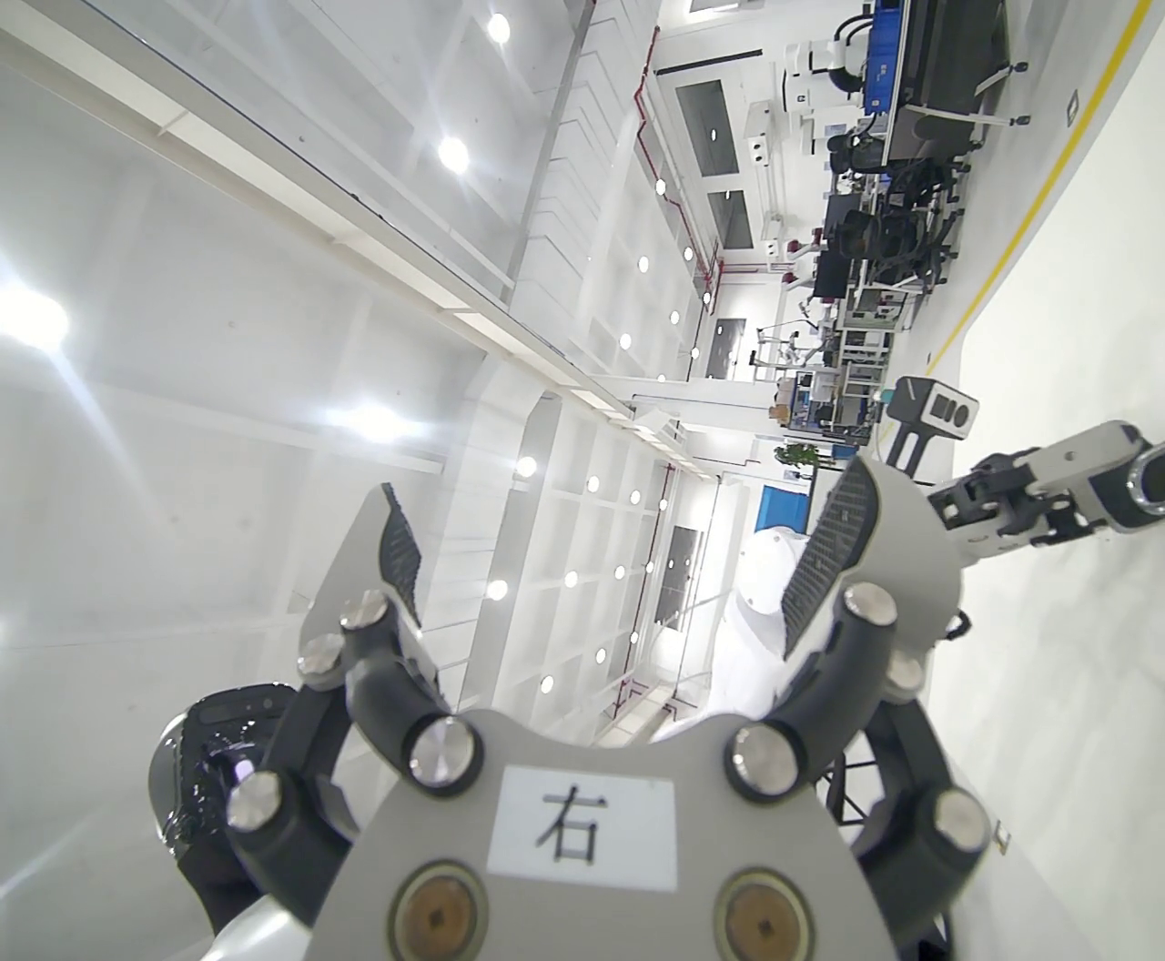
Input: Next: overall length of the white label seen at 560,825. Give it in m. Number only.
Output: 0.026
